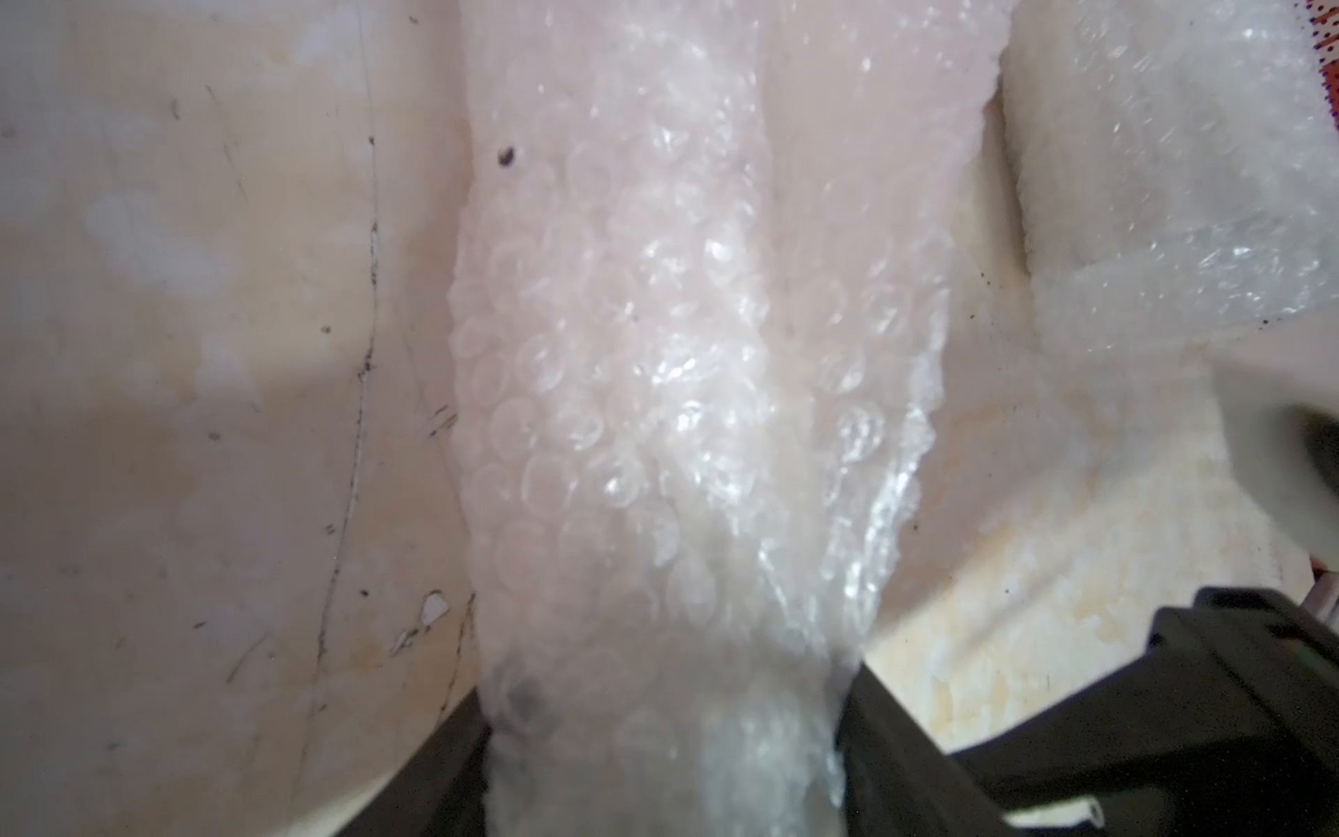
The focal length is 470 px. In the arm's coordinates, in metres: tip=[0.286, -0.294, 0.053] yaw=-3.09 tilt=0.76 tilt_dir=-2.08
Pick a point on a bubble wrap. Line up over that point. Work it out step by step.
Bubble wrap: at (1174, 141)
Going straight down, the gripper lands at: (610, 627)
Offset right in the picture ≈ 0.195 m
Offset up in the picture ≈ 0.157 m
Picture right, in the arm's axes = (cos(yaw), sin(yaw)) = (cos(-3.09), sin(-3.09)) = (-0.999, -0.052)
Picture up, in the arm's axes = (-sin(yaw), cos(yaw)) = (0.052, -0.999)
Move = offset right · picture right + offset up · picture up = 0.195 · (-0.999, -0.052) + 0.157 · (0.052, -0.999) = (-0.187, -0.167) m
Target = tip + move = (0.286, -0.294) + (-0.187, -0.167) = (0.099, -0.461) m
Distance to move = √((-0.187)² + (-0.167)²) = 0.251 m
Lined up before the move (within 0.02 m)? 0.251 ≥ 0.02, so no
